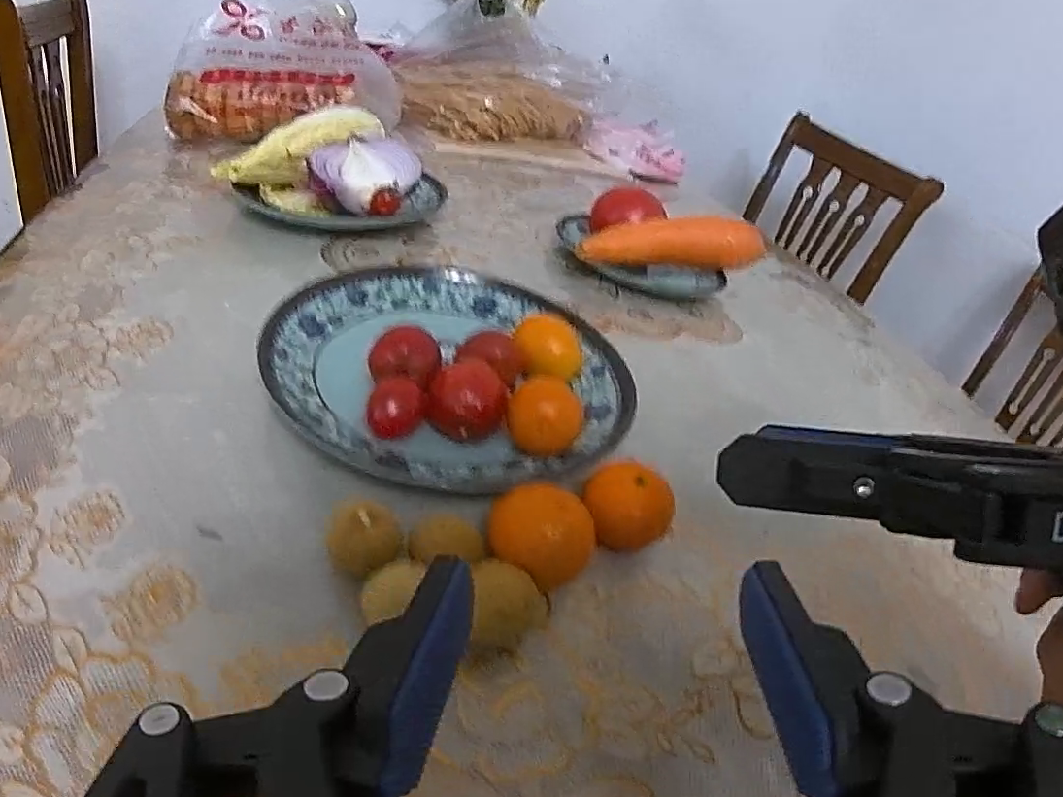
<question>quick depth q: does the carrot need to go farther from the cam or closer to the cam to get to the blue patterned fruit plate at 316,339?
A: closer
B: farther</question>
<answer>A</answer>
<question>The orange at 538,527 is the target. Which way does the blue patterned fruit plate at 316,339 have to move in the image to reach it, right or left?
A: right
B: left</question>
<answer>A</answer>
<question>The blue patterned fruit plate at 316,339 stays where it is. Does the carrot need to be moved left or right to reach it?
A: left
B: right</question>
<answer>A</answer>
<question>Which is true of the orange at 538,527 compared with the carrot: it is farther from the camera, or it is closer to the camera?
A: farther
B: closer</question>
<answer>B</answer>
<question>With the gripper camera view in mind, would the orange at 538,527 be wider than 1.9 centimeters?
A: No
B: Yes</question>
<answer>B</answer>
<question>In the image, is the blue patterned fruit plate at 316,339 down or up with respect to the orange at 538,527?
A: up
B: down</question>
<answer>A</answer>
